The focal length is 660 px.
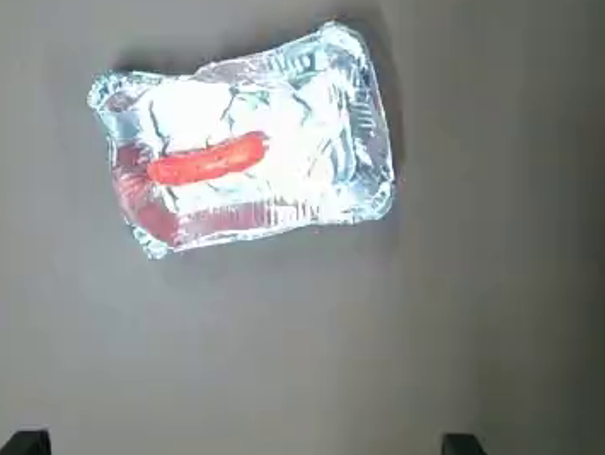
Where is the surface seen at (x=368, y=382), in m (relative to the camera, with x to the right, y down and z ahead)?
(0.062, 0.147, 0.628)

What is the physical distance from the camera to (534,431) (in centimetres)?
64.2

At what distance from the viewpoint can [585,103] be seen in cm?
56.0

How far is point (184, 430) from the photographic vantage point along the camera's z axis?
642mm

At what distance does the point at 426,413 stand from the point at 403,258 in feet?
0.523

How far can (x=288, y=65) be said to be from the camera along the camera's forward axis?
0.529m

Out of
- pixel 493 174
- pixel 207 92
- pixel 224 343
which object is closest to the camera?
pixel 207 92

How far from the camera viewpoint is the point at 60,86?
554mm

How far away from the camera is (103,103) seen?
0.523m

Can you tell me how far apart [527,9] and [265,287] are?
324mm

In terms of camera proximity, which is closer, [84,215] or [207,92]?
[207,92]

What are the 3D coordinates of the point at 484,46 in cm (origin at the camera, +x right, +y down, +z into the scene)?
(15.0, -14.9, 54.8)

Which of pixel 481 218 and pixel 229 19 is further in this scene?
pixel 481 218

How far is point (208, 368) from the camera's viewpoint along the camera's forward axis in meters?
0.624

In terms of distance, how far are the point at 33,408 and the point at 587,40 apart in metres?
0.603

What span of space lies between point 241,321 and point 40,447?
0.478 m

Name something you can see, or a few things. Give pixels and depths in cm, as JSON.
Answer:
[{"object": "small red sausage", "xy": [207, 164], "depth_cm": 56.2}, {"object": "wrinkly aluminum foil pan", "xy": [355, 140], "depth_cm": 55.6}]

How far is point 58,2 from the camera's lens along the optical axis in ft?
1.761
